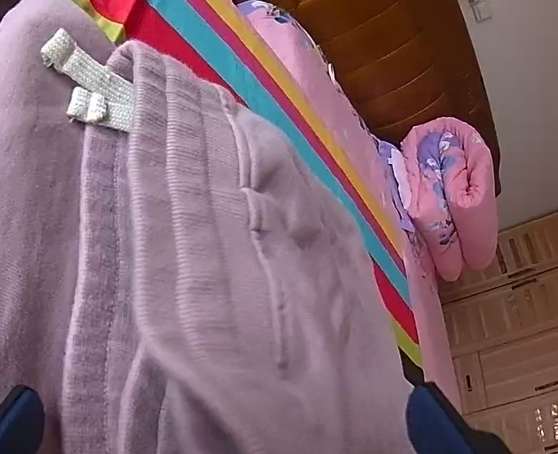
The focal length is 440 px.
**Quick one: depth of the rolled pink quilt at (455, 196)?
[1] 1.61 meters
[2] 0.78 meters**
[1]

**Identify the one closer to the camera: pixel (515, 290) or the wooden headboard at (385, 34).
[1] the wooden headboard at (385, 34)
[2] pixel (515, 290)**
[1]

**Please determine how far apart the wooden headboard at (385, 34) and the rolled pink quilt at (455, 196) are.
[1] 0.66 meters
[2] 1.42 meters
[3] 3.02 meters
[4] 6.44 meters**
[1]

**distance camera pixel (144, 176)
[1] 0.15 meters
[2] 0.10 meters
[3] 0.06 meters
[4] 0.23 meters**
[1]

**Which one is more distant from the lens: pixel (541, 163) or pixel (413, 146)?
[1] pixel (541, 163)
[2] pixel (413, 146)**
[1]

**Distance, pixel (541, 163) to pixel (413, 146)?
[1] 0.38 meters
[2] 1.16 meters
[3] 0.66 meters**
[2]

**Quick one: depth of pixel (537, 187)?
[1] 1.55 meters
[2] 2.50 meters
[3] 0.97 meters
[4] 4.01 meters**
[2]

**Pixel (171, 3) or pixel (304, 43): which one is farther away from the camera?
[1] pixel (304, 43)
[2] pixel (171, 3)**
[1]

